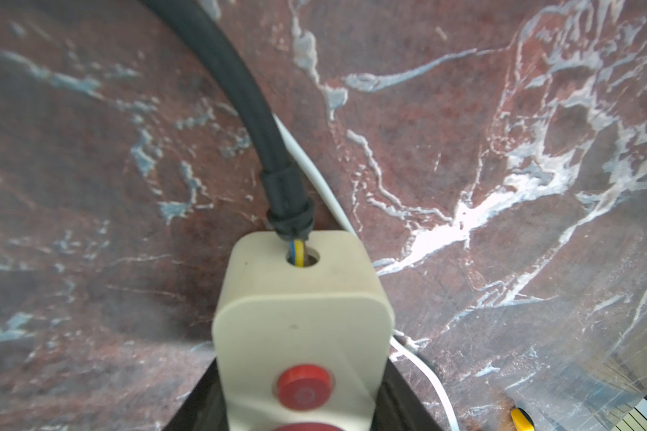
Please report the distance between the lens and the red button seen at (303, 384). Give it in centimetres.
6.5 centimeters.
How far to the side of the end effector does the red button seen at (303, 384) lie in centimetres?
Right 0.1 centimeters.
